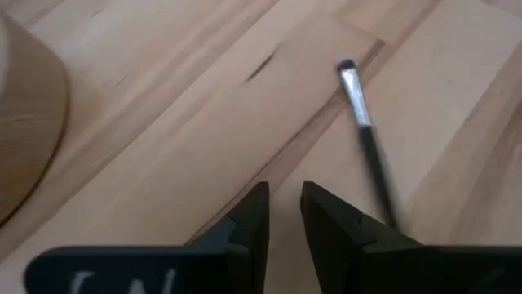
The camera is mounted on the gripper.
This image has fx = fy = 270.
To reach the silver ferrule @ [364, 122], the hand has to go right.
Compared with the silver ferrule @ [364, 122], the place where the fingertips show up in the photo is lower.
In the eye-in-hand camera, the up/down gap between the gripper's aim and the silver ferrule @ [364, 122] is 2.6 cm up.
